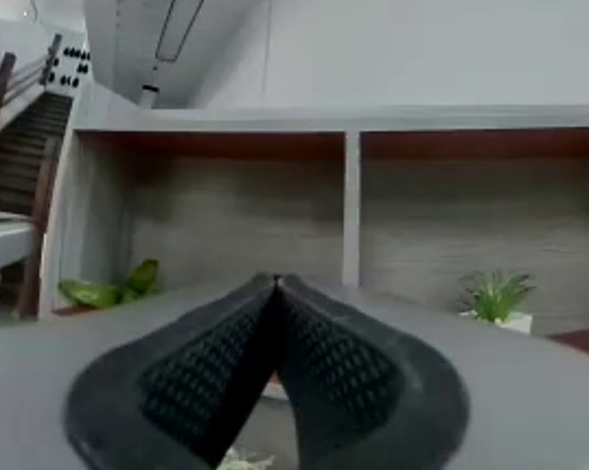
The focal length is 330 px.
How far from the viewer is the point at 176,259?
438 mm

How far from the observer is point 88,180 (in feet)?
1.17

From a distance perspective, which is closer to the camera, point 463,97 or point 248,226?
point 248,226

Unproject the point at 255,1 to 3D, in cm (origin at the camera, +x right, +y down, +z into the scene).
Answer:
(-31.2, -180.4, 212.4)

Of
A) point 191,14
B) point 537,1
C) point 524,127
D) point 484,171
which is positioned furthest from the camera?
point 191,14

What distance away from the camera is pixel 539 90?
541 mm

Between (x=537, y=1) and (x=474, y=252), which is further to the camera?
(x=537, y=1)

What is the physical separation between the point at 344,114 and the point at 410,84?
0.74m

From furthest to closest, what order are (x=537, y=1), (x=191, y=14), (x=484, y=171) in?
(x=191, y=14)
(x=537, y=1)
(x=484, y=171)

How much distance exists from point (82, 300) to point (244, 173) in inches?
9.64

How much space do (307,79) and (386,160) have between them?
1.18 metres

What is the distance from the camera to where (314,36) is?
1.34 m

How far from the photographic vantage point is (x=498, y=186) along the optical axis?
0.35m

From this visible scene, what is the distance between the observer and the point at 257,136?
0.29 metres

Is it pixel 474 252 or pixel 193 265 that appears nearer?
pixel 474 252

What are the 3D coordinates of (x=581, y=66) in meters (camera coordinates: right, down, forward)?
(0.557, -0.272, 0.459)

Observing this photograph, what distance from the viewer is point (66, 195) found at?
1.078 ft

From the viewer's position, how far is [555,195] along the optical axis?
1.096 ft

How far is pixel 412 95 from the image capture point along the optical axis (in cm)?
85.1

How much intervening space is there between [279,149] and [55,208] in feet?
0.84

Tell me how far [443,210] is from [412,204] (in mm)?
36

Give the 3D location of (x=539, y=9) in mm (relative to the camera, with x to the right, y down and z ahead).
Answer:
(543, -435, 500)

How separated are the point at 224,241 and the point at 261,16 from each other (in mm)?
2246
